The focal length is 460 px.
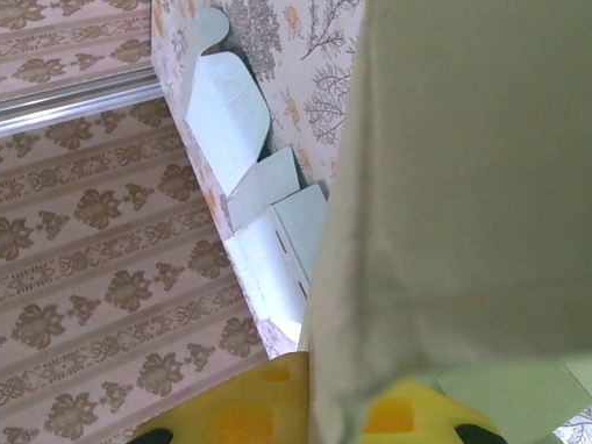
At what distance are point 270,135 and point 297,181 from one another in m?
0.05

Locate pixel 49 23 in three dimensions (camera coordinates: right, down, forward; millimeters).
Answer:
(-311, -250, 565)

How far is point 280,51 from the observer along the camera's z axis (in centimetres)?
29.4

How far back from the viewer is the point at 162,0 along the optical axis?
0.52 m

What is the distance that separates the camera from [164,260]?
757 millimetres

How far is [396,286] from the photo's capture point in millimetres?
78

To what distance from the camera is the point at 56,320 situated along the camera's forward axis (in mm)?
697

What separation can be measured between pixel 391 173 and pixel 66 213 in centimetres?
73.8

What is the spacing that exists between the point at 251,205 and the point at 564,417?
0.29 m

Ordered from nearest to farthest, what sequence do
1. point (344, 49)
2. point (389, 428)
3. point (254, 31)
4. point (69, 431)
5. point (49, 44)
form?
1. point (389, 428)
2. point (344, 49)
3. point (254, 31)
4. point (49, 44)
5. point (69, 431)

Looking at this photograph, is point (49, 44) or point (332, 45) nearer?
point (332, 45)

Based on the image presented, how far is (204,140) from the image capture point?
0.47 meters

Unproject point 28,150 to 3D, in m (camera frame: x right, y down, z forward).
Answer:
(-0.424, -0.114, 0.721)

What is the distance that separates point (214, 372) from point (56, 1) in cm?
57.3

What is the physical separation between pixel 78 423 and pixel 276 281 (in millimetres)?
468

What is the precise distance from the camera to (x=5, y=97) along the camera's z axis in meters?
0.68

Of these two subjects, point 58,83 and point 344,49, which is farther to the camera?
point 58,83

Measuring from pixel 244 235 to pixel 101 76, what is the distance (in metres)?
0.46

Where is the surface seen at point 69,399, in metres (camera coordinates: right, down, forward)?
(-0.335, 0.262, 0.685)

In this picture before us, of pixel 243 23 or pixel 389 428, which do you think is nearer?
pixel 389 428

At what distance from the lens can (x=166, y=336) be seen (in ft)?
2.43

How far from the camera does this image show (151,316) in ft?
2.42

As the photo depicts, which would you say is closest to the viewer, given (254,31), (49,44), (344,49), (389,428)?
(389,428)
